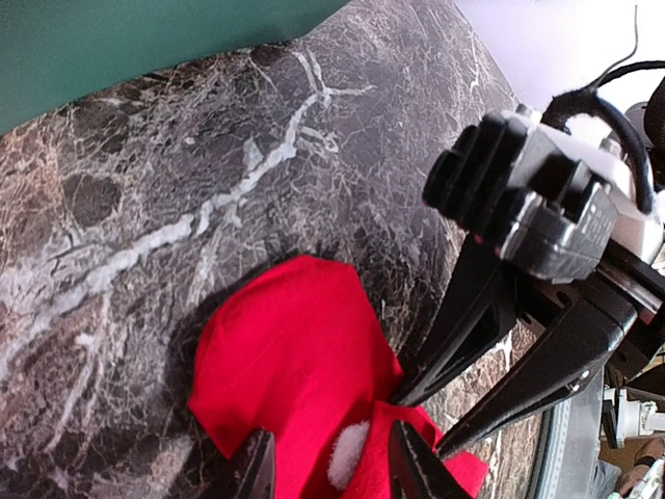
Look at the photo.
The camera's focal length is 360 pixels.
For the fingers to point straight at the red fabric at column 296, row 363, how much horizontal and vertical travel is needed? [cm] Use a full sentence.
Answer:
Lining the jaws up with the red fabric at column 296, row 363 requires a translation of 1.1 centimeters left and 0.4 centimeters up.
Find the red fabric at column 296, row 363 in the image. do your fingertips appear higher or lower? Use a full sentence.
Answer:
The fingertips are lower in the image.
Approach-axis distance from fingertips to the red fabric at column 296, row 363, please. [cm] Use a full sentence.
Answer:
The approach depth from the fingertips to the red fabric at column 296, row 363 is about 2.7 centimeters.
